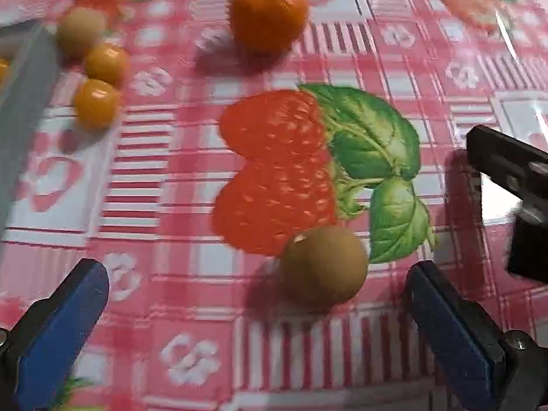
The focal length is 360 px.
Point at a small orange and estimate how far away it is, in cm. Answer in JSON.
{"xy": [270, 7], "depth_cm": 15.5}
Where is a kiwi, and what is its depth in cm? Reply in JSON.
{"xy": [322, 263], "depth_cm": 10.2}
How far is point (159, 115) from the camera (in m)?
0.161
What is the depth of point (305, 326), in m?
0.111
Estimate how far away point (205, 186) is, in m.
0.140
